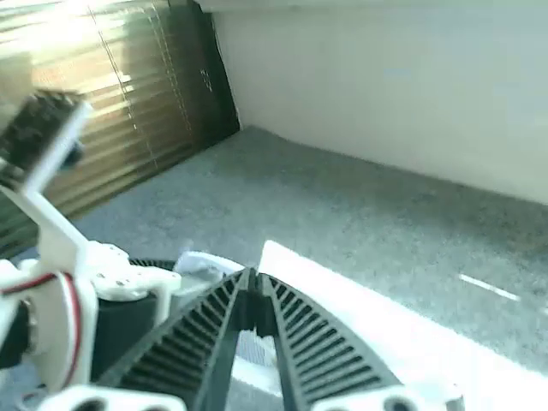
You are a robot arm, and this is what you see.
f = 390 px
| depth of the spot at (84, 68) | 0.553 meters |
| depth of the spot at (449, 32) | 0.401 meters |
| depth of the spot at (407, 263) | 0.400 meters |
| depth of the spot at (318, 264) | 0.420 meters |
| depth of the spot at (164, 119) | 0.647 meters |
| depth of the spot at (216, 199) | 0.554 meters |
